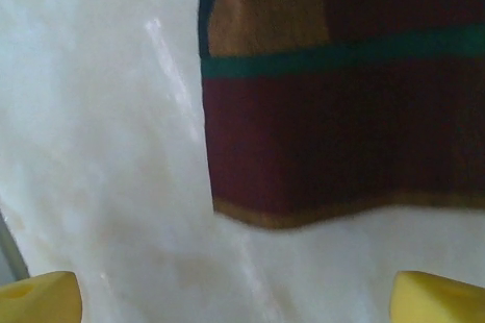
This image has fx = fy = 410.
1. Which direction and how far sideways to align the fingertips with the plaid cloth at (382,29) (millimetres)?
Right 35 millimetres
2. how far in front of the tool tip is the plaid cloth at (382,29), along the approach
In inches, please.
1.2 inches
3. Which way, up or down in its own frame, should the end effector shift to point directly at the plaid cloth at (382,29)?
Up
